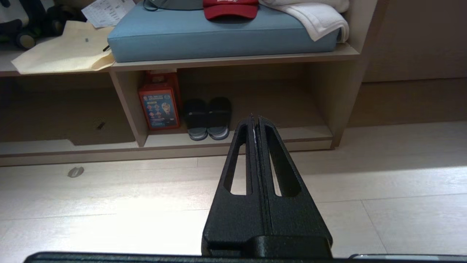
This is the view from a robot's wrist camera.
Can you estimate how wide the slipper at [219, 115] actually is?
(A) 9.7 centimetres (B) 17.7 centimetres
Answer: (A) 9.7 centimetres
